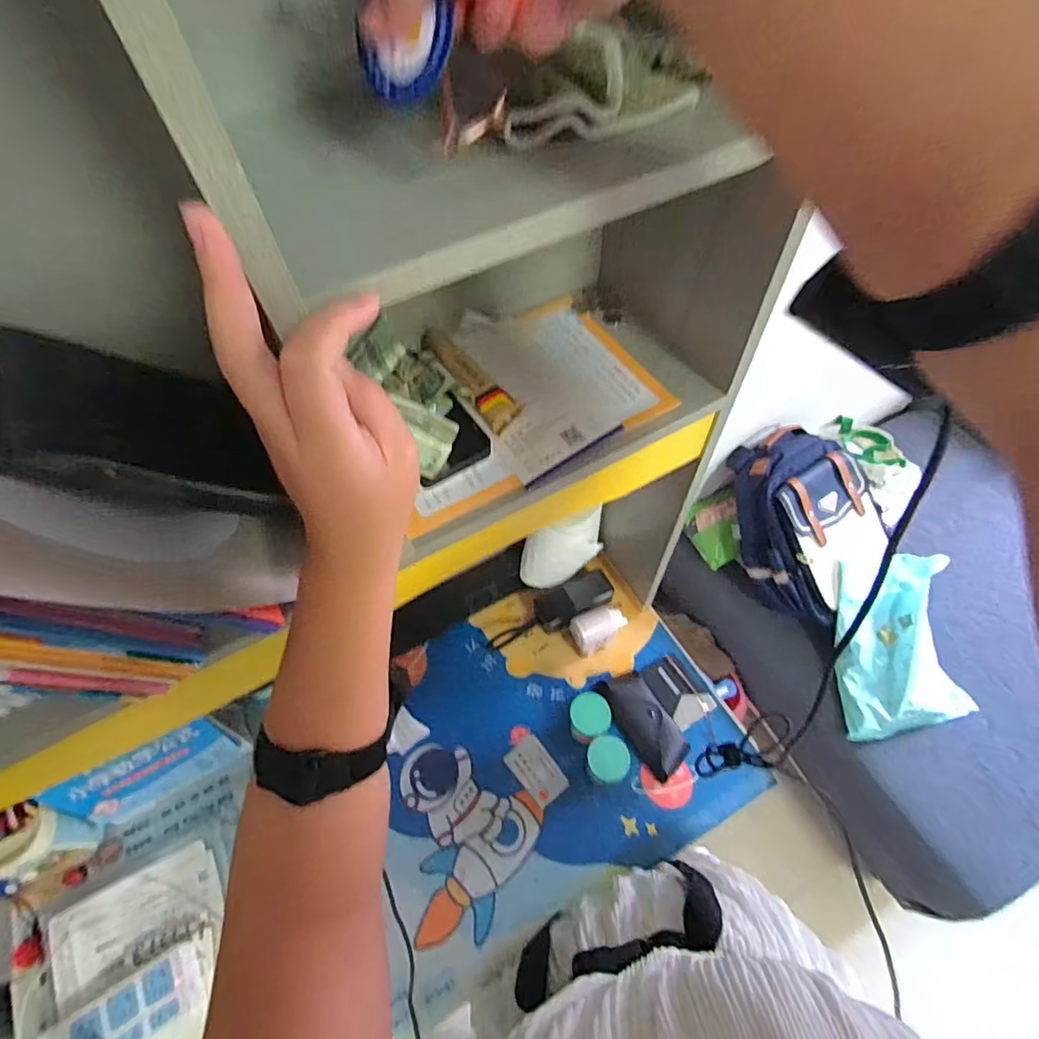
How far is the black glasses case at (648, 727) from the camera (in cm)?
77.4
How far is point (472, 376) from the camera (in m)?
0.449
